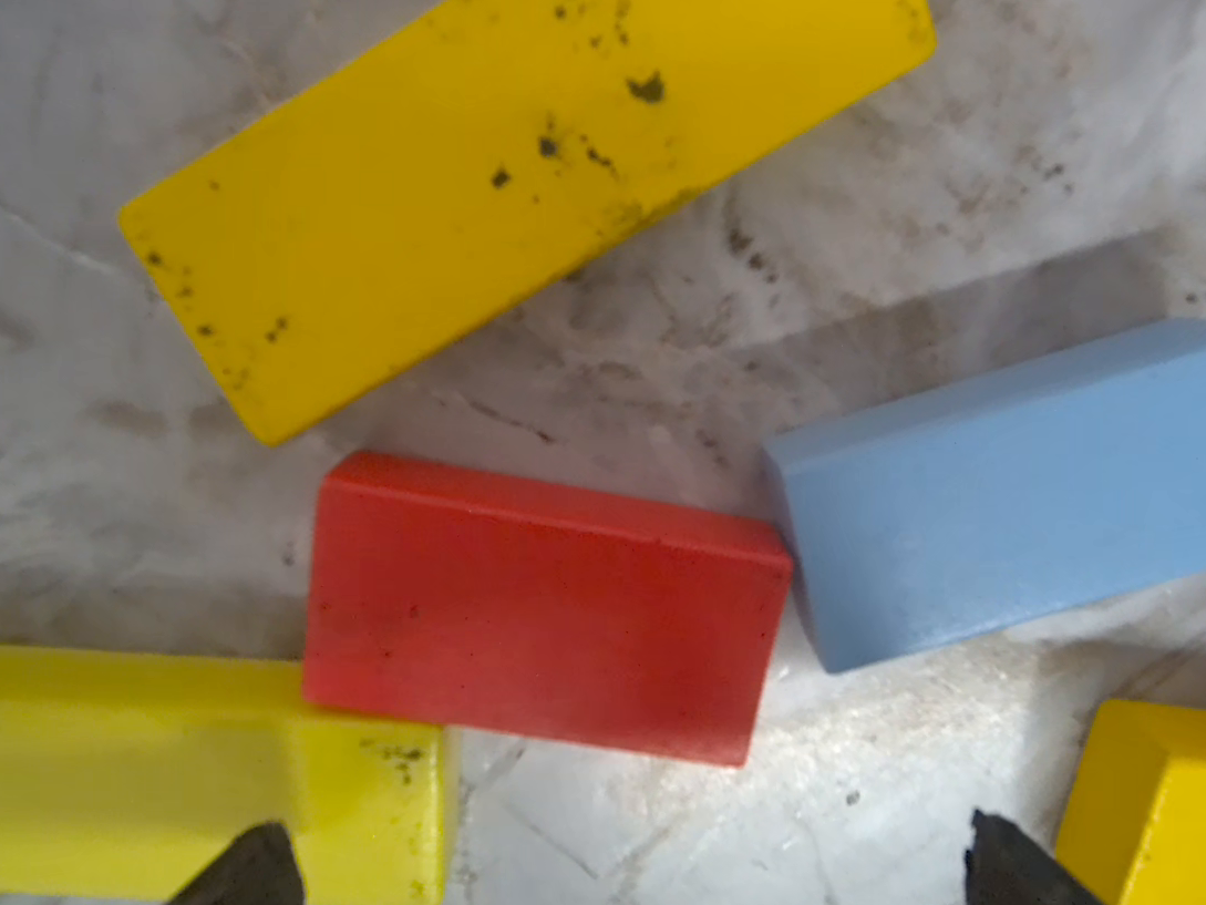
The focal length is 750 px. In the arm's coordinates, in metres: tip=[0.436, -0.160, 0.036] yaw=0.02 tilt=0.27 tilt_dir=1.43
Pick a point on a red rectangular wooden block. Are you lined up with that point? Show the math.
Red rectangular wooden block: at (544, 606)
Where the gripper would land: (623, 739)
Error right in the picture ≈ -0.010 m
Error up in the picture ≈ 0.028 m
Picture right, in the arm's axes = (cos(yaw), sin(yaw)) = (cos(0.02), sin(0.02)) = (1.000, 0.020)
Picture up, in the arm's axes = (-sin(yaw), cos(yaw)) = (-0.020, 1.000)
Move = error right × picture right + error up × picture up = -0.010 × (1.000, 0.020) + 0.028 × (-0.020, 1.000) = (-0.011, 0.028) m
Target = tip + move = (0.436, -0.160) + (-0.011, 0.028) = (0.425, -0.132) m
Distance to move = √((-0.011)² + 0.028²) = 0.030 m
Lined up (within 0.02 m)? 0.030 ≥ 0.02, so no
